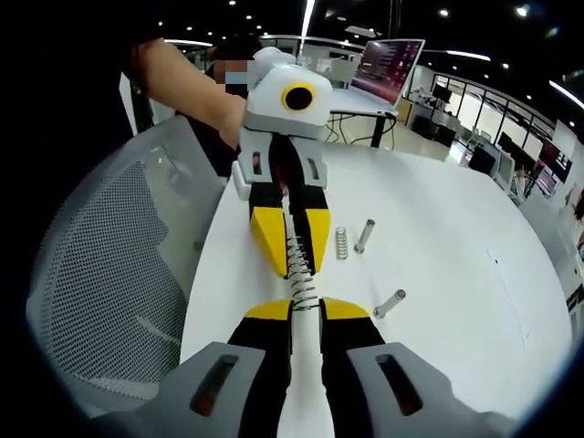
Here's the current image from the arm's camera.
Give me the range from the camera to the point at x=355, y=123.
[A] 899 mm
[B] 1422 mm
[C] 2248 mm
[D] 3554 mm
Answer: D
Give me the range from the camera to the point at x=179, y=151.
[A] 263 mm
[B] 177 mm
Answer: A
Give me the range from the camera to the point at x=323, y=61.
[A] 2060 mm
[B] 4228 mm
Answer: B
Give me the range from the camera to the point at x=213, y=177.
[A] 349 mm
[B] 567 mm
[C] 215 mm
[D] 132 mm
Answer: A
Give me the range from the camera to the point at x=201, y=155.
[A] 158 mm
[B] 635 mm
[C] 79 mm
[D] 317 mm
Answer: D
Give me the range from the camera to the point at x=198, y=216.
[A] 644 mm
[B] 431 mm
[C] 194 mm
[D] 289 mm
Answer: D
